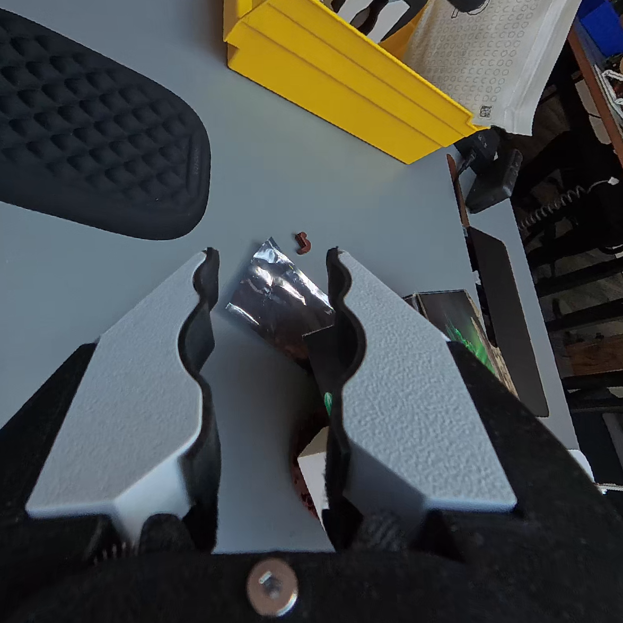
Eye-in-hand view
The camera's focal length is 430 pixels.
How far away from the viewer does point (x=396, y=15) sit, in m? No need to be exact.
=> ~0.41 m
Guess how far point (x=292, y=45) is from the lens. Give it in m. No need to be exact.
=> ~0.36 m
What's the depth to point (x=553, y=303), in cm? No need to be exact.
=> ~279 cm
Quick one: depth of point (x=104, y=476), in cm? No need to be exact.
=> ~7 cm
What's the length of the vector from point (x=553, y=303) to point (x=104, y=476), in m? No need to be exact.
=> ~3.13 m
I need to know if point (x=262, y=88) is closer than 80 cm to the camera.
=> yes
